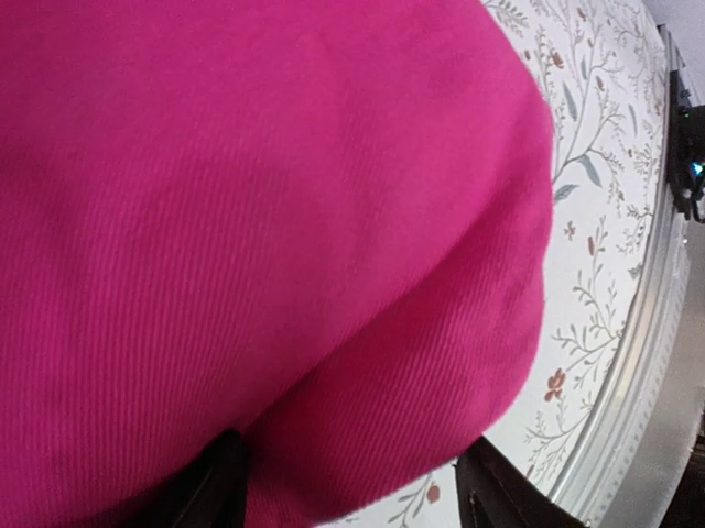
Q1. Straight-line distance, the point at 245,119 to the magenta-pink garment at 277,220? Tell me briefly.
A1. 1.0 inches

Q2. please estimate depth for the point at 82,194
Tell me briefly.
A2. 2.6 inches or so.

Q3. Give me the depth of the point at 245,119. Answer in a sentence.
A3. I'd say 3.4 inches.

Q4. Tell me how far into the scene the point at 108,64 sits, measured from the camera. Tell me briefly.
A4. 2.8 inches from the camera.

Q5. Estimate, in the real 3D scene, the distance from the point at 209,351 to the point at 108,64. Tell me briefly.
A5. roughly 3.0 inches

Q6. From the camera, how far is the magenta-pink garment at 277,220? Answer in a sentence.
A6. I'd say 3.4 inches.

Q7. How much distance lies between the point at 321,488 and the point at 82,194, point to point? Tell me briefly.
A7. About 3.7 inches, straight-line.

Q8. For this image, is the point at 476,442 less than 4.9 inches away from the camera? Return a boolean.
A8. True

